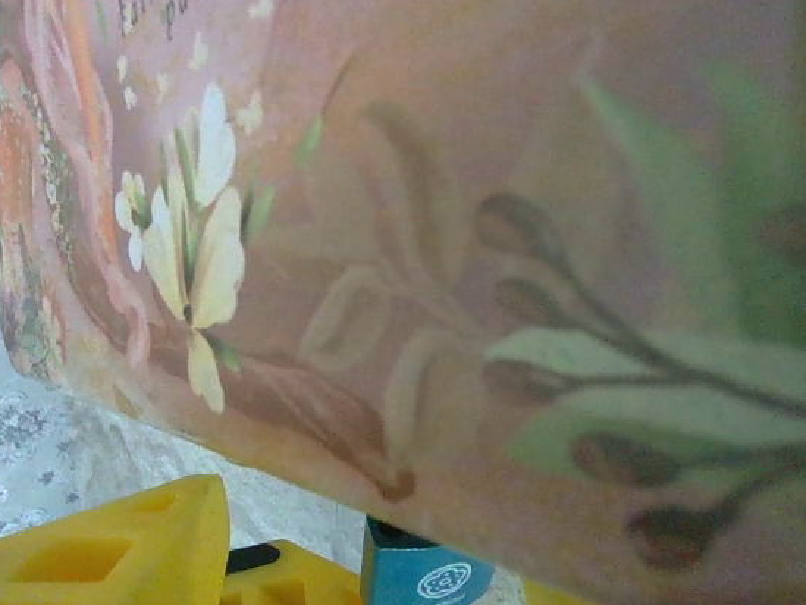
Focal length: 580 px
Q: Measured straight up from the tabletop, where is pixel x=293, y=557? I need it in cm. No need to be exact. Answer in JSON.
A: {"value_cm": 0}
